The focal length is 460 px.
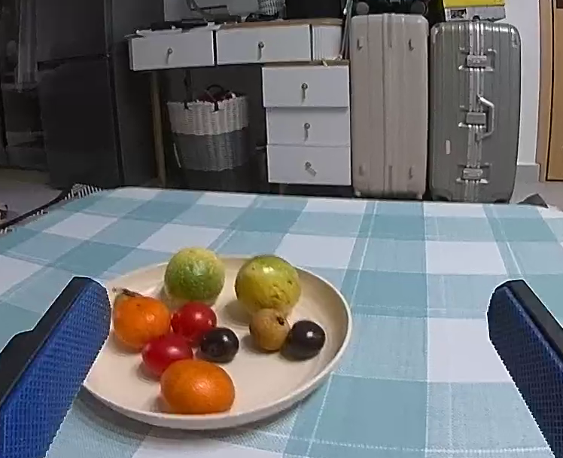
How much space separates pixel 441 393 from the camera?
27.1 cm

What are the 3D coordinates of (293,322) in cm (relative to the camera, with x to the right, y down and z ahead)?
(0.9, 7.2, 34.8)

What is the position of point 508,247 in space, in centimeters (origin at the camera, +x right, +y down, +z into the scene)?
(24.0, 2.6, 45.1)

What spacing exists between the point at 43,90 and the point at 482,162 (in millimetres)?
2189

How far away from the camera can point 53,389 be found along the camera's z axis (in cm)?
8.4

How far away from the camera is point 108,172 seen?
2194 mm

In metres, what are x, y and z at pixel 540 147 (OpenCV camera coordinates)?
(1.292, -0.369, 2.022)

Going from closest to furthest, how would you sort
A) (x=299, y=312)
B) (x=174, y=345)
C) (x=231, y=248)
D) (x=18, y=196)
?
(x=174, y=345)
(x=299, y=312)
(x=231, y=248)
(x=18, y=196)

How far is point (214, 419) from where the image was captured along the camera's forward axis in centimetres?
23.5

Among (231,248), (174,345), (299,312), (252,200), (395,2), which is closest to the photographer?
(174,345)

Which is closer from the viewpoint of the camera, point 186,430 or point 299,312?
point 186,430

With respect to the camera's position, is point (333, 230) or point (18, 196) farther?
point (18, 196)

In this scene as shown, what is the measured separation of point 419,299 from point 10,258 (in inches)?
16.81

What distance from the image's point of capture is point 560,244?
44.4cm

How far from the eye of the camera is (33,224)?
555 millimetres

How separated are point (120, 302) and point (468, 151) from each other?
1613 mm

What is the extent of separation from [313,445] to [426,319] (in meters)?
0.15

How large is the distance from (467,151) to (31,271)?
160.3cm

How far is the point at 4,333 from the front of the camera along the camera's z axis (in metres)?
0.33

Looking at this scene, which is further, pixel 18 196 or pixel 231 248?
pixel 18 196

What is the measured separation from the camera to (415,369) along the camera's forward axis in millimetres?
297

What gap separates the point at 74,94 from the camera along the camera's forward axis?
210.5 cm

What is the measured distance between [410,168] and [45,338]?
1.81 m
